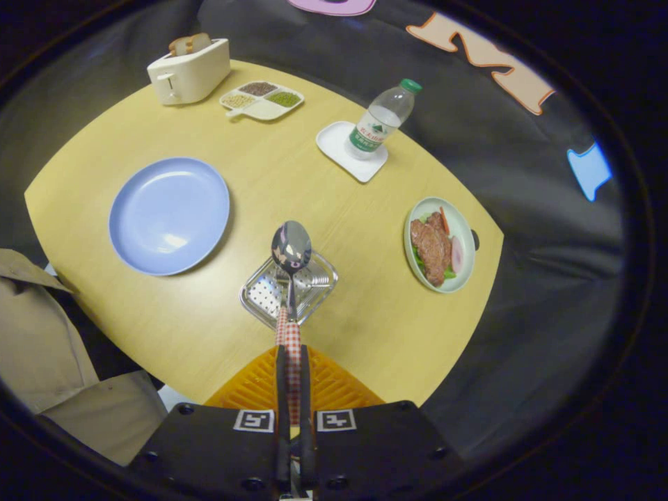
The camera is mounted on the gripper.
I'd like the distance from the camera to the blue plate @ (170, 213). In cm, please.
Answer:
approximately 28.9 cm
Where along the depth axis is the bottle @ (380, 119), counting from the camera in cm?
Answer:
approximately 31.0 cm
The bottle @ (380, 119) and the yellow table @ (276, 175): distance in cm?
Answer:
approximately 21.2 cm
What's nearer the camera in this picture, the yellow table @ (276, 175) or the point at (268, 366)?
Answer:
the point at (268, 366)
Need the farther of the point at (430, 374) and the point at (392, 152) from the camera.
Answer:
the point at (392, 152)
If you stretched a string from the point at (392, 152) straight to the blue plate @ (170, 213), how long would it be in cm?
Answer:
approximately 47.8 cm
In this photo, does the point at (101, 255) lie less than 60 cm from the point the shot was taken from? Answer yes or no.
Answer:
yes
